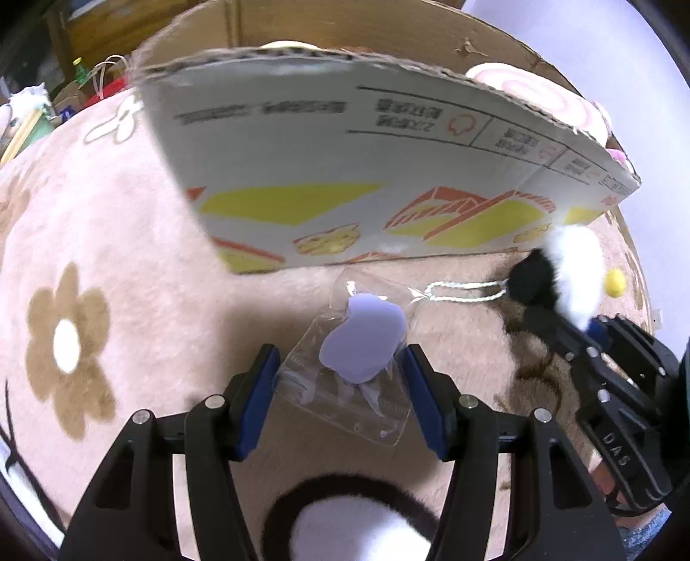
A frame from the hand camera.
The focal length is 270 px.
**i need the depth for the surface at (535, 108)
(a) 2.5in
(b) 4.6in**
(a) 2.5in

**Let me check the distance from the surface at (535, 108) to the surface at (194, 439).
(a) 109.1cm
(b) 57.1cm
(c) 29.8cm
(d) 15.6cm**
(d) 15.6cm

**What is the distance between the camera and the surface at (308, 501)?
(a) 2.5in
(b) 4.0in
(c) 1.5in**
(b) 4.0in

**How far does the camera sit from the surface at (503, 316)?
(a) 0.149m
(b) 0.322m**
(a) 0.149m

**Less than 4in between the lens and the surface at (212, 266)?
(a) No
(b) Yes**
(a) No

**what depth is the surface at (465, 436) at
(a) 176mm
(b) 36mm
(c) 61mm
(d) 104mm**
(c) 61mm

